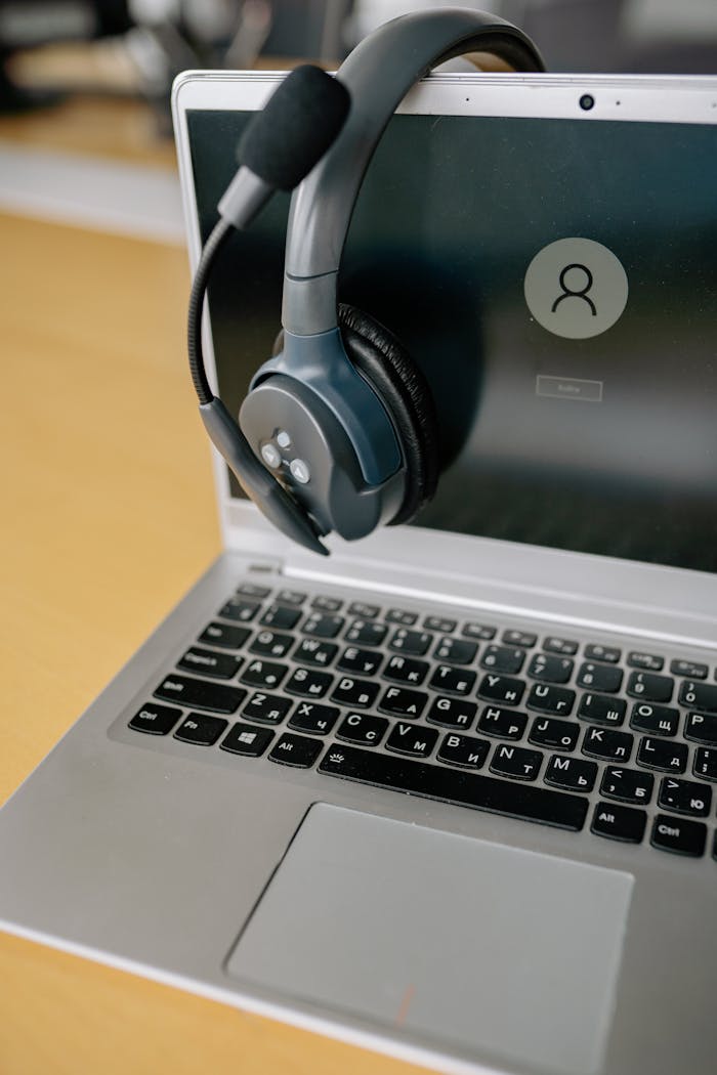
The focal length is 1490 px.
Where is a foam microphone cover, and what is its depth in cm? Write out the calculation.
Pixel: (295, 127)
Edges: (259, 177), (331, 77)
Apparent span = √((331 − 259)² + (177 − 77)²) = 123 px
Real span ≈ 3.9 cm
Distance from the camera = focal length × real span / apparent span = 1490 × 3.9 / 123 = 47.2 cm
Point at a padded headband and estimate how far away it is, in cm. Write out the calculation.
Pixel: (363, 134)
Edges: (282, 318), (456, 8)
Apparent span = √((456 − 282)² + (318 − 8)²) = 355 px
Real span ≈ 11.9 cm
Distance from the camera = focal length × real span / apparent span = 1490 × 11.9 / 355 = 49.9 cm
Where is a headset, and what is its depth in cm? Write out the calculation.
Pixel: (326, 348)
Edges: (304, 546), (382, 26)
Apparent span = √((382 − 304)² + (546 − 26)²) = 526 px
Real span ≈ 18.6 cm
Distance from the camera = focal length × real span / apparent span = 1490 × 18.6 / 526 = 52.7 cm
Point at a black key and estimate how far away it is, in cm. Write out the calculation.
Pixel: (456, 788)
Edges: (323, 758), (585, 814)
Apparent span = √((585 − 323)² + (814 − 758)²) = 268 px
Real span ≈ 9.4 cm
Distance from the camera = focal length × real span / apparent span = 1490 × 9.4 / 268 = 52.3 cm
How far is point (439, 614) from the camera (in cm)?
60.1
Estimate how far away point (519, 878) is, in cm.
48.8
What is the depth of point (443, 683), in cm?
56.2
